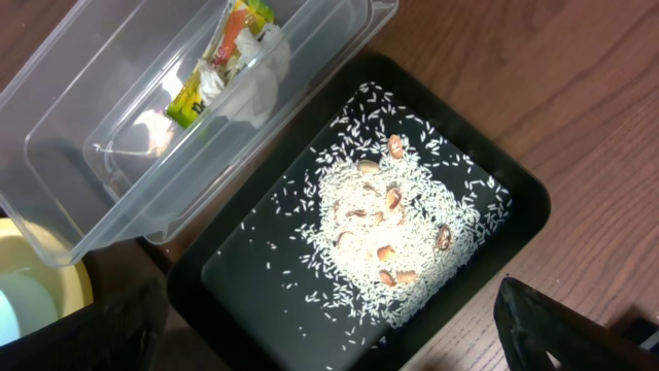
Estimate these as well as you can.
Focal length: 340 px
Input: Say the depth of point (365, 221).
Output: 288 mm
Input: How far does the camera sit from the black tray near (237, 294)?
Output: 310 mm
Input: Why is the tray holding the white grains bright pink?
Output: The tray holding the white grains is actually black, not pink.
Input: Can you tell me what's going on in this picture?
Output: A black tray with scattered white rice-like grains and some reddish-brown pieces sits on a wooden surface, beside a clear plastic container holding a colourful wrapper, with dark gripper fingers at the bottom edge.
Input: Tell me the distance from the viewpoint to point (237, 302).
Output: 310 mm
Input: How far off is point (579, 82) from whoever took this picture?
Output: 261 mm
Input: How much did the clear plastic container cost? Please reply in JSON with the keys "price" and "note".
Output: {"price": null, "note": "The photo doesn't show what the container cost."}
